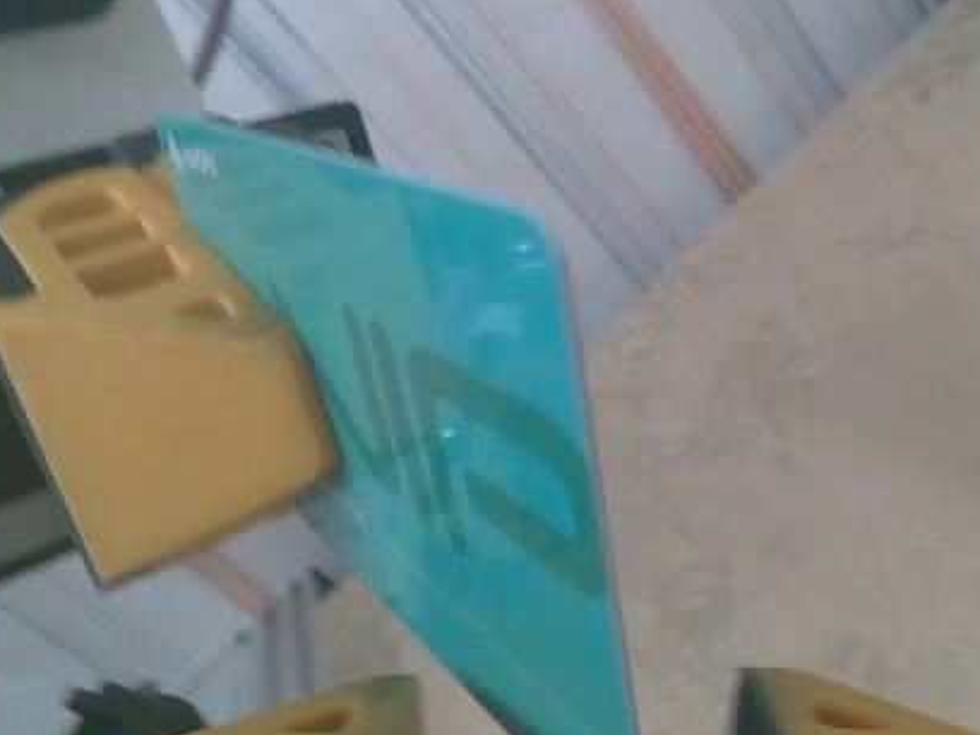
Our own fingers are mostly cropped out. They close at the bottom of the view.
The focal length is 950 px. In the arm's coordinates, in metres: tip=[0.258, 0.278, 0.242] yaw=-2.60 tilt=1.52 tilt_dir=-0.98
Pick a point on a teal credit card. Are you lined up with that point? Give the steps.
Teal credit card: at (416, 380)
Going straight down, the gripper lands at: (585, 715)
Gap right in the picture ≈ 0.012 m, ignoring height (the point only appears left of the landing spot because of the viewpoint)
Gap up in the picture ≈ 0.001 m
Picture right, in the arm's axes = (cos(yaw), sin(yaw)) = (cos(-2.60), sin(-2.60)) = (-0.857, -0.516)
Picture up, in the arm's axes = (-sin(yaw), cos(yaw)) = (0.516, -0.857)
Move = gap right × picture right + gap up × picture up = 0.012 × (-0.857, -0.516) + 0.001 × (0.516, -0.857) = (-0.010, -0.007) m
New position = tip + move = (0.258, 0.278) + (-0.010, -0.007) = (0.248, 0.271) m
Distance to move = √((-0.010)² + (-0.007)²) = 0.012 m
Lined up (within 0.02 m)? 0.012 < 0.02, so yes
